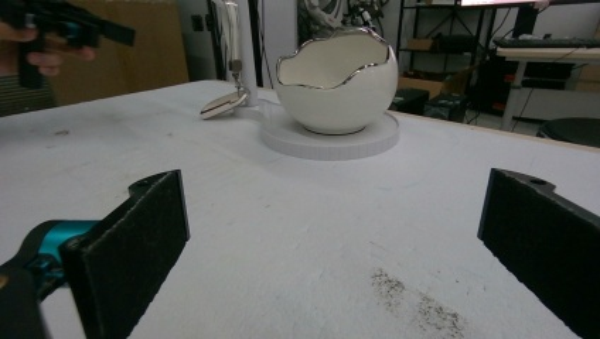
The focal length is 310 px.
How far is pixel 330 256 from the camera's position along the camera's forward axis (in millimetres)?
188

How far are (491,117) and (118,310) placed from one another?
2.828 m

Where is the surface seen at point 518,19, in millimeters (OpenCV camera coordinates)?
(1038, -713, 1447)

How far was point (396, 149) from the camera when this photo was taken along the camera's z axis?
331 millimetres

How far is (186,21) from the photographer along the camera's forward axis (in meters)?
2.003

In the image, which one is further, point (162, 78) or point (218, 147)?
point (162, 78)

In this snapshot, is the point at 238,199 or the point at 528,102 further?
the point at 528,102

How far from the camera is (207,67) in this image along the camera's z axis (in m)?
2.064

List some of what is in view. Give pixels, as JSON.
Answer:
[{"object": "bowl", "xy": [337, 78]}]

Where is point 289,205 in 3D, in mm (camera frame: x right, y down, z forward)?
(-8, 28, 240)

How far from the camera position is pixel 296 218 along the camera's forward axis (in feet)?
0.736

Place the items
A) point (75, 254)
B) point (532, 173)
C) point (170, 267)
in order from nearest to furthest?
point (75, 254), point (170, 267), point (532, 173)

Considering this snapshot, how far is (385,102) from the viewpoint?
1.044ft

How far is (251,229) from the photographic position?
8.41 inches

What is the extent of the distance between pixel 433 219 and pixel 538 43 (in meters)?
1.346

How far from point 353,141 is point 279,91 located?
9.4cm

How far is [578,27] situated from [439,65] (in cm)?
96.9

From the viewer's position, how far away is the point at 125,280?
63mm
